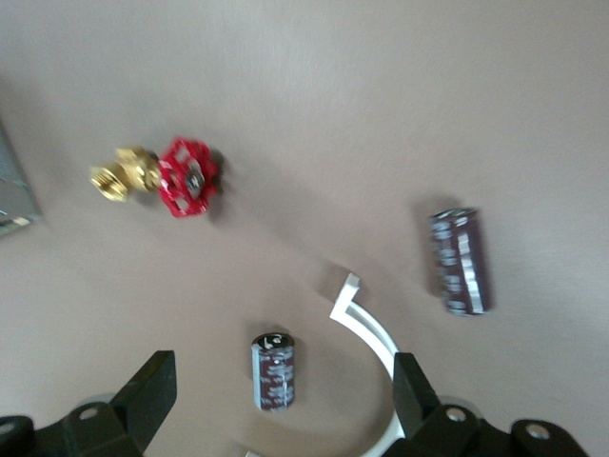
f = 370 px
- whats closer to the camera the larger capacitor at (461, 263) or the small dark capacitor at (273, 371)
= larger capacitor
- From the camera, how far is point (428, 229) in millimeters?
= 242
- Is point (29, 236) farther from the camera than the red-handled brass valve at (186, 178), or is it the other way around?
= point (29, 236)
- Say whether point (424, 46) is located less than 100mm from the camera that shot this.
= No.
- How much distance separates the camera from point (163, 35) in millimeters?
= 250
